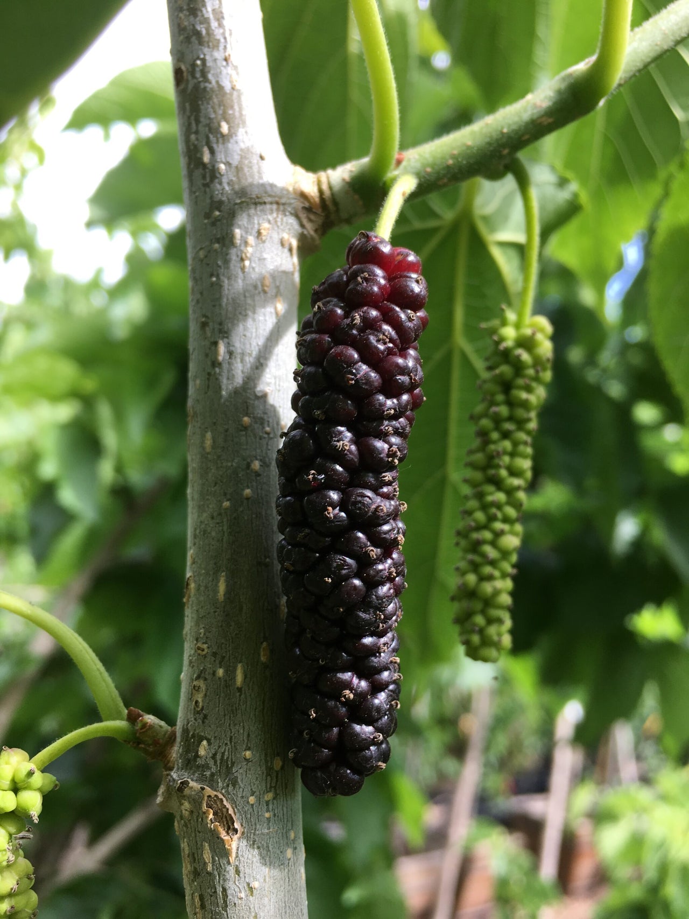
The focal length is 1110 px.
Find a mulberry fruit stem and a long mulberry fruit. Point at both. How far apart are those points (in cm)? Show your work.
Mulberry fruit stem: pixel (529, 243), depth ≈ 17.0 cm
Long mulberry fruit: pixel (350, 512), depth ≈ 13.2 cm
Offset in the image plane ≈ 4.8 cm
Depth offset = 17.0 - 13.2 = 3.8 cm
Distance = √(offset in the image plane² + depth offset²) = √(4.8² + 3.8²) = 6.1 cm
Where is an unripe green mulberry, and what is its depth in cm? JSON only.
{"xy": [498, 481], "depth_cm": 16.5}
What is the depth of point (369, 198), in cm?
15.7
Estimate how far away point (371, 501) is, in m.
0.132
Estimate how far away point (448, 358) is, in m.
0.211
